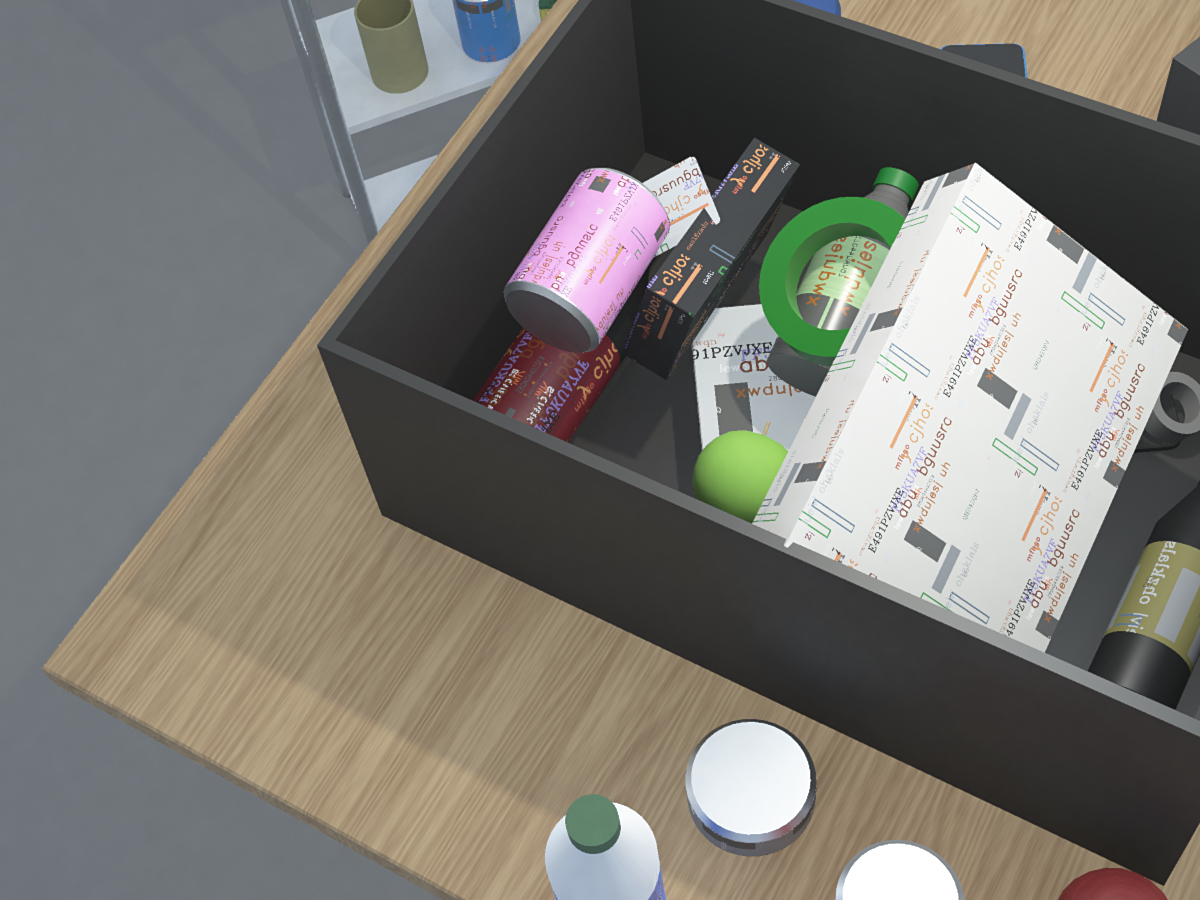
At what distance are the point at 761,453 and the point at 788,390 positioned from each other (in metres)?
0.118

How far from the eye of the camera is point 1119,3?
1535 mm

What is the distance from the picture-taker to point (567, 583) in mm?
1246

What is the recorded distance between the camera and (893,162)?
4.383 ft

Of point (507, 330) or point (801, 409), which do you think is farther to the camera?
point (507, 330)

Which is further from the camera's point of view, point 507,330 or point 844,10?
point 844,10

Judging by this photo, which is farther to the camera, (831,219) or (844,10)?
(844,10)

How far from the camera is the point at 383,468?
1.252m

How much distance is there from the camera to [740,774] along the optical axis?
3.808ft

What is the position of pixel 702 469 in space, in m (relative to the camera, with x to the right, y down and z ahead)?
(0.068, 0.013, 1.180)

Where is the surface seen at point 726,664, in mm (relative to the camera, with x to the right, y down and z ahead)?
(86, 146, 1215)

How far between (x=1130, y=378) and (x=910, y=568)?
0.682 ft

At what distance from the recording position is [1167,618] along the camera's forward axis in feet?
3.814

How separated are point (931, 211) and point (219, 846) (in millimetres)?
1279

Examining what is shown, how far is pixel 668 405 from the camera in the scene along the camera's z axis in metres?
1.354

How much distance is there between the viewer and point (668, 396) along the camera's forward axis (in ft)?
4.457

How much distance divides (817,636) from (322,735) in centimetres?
36.3
